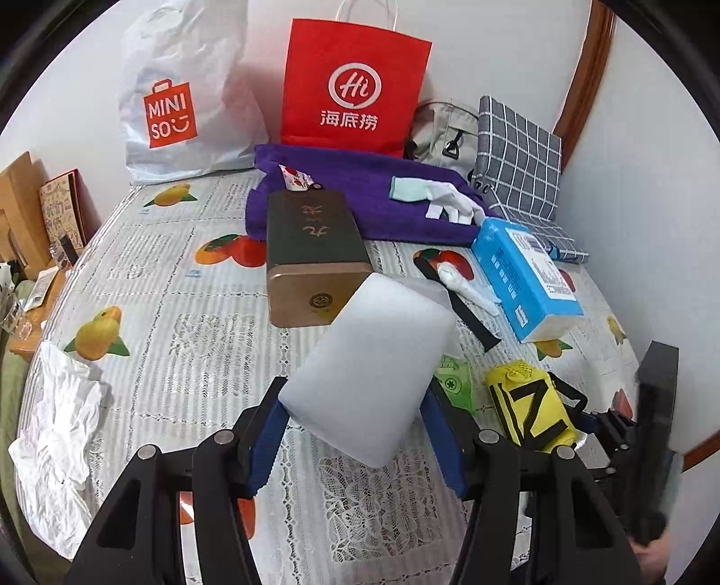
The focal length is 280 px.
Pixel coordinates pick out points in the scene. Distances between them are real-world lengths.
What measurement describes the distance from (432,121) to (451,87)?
0.481 ft

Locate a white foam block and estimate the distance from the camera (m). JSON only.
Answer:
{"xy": [374, 360], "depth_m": 0.101}

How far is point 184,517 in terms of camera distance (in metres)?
0.118

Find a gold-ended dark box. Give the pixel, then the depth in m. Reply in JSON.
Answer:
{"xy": [311, 257], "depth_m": 0.197}

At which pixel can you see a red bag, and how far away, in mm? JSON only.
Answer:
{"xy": [356, 86], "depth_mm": 336}

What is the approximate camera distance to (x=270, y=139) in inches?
16.41

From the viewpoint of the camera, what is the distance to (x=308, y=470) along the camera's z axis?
0.162 meters

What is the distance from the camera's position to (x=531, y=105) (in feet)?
1.494

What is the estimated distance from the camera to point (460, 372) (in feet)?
0.659

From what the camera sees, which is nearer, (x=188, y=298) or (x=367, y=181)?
(x=188, y=298)

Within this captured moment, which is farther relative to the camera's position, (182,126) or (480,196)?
(480,196)

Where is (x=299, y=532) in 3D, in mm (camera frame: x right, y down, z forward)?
(-36, 140, 133)

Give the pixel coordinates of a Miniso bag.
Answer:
[180, 99]

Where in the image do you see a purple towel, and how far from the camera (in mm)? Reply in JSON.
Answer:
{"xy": [360, 198], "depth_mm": 374}

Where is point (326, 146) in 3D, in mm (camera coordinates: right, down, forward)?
(-52, -291, 420)

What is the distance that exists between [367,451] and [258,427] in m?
0.040

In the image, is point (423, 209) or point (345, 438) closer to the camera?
point (345, 438)

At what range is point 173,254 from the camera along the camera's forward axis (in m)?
0.256

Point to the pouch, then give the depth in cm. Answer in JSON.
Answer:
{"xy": [531, 410], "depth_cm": 19.9}

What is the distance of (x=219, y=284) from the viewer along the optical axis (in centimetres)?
24.4

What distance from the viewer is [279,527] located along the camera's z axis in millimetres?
133

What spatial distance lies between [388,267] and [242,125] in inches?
12.29

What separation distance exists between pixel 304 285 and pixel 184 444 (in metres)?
0.146
